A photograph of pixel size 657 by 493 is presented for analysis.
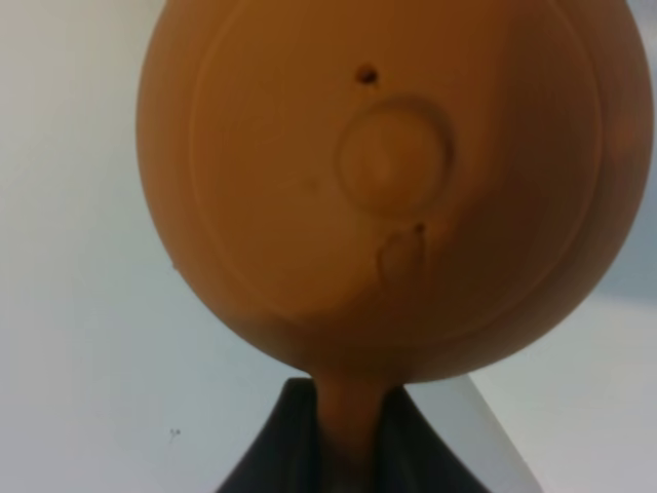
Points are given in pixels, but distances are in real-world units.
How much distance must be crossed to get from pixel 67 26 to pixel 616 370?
0.30 metres

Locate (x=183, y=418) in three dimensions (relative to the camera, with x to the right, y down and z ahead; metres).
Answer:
(-0.077, 0.085, 0.318)

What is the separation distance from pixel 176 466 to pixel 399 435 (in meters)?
0.25

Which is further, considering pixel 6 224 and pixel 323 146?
pixel 6 224

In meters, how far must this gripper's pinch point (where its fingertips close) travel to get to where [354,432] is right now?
0.02

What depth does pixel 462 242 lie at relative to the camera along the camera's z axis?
90 mm

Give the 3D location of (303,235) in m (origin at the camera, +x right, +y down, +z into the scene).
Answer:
(-0.005, -0.002, 0.091)

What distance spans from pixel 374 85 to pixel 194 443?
27.5 cm

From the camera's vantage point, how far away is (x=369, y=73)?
8.3cm

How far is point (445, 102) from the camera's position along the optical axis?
0.275 ft

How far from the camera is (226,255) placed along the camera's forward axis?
0.313 feet

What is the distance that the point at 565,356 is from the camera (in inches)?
9.72

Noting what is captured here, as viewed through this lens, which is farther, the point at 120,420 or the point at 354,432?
the point at 120,420

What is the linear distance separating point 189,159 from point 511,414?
244 mm

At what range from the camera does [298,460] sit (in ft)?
0.29

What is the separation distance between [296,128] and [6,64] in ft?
0.91

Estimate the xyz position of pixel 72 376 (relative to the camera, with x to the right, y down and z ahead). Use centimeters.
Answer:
(-13.0, 6.3, 31.3)

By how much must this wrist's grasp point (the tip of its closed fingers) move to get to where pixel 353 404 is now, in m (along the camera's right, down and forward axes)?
(0.000, -0.006, -0.025)

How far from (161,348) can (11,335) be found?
0.235ft

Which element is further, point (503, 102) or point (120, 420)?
point (120, 420)

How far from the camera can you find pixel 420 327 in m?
0.10

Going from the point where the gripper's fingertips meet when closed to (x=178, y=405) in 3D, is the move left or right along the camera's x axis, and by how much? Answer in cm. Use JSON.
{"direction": "left", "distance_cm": 8.3}

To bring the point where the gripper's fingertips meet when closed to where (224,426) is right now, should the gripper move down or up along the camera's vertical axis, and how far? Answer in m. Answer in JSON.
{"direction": "down", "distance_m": 0.061}

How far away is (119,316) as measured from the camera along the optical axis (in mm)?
315

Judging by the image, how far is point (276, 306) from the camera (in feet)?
0.32
